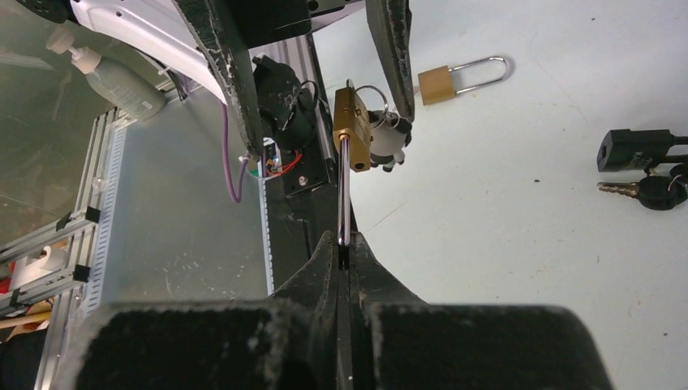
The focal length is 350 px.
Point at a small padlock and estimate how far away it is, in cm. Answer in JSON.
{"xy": [438, 91], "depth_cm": 49.7}
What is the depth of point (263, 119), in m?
0.457
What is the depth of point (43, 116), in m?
2.055
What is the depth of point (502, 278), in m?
0.382
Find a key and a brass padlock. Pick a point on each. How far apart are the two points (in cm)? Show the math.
Key: at (658, 195), depth: about 34.3 cm
Brass padlock: at (350, 121), depth: about 14.6 cm
Gap across the image: about 31.0 cm
Depth gap = 34.3 - 14.6 = 19.7 cm
Total distance = sqrt(gap across the image^2 + depth gap^2) = sqrt(31.0^2 + 19.7^2) = 36.7 cm
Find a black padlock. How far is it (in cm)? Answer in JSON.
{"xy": [631, 149], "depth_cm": 34.0}
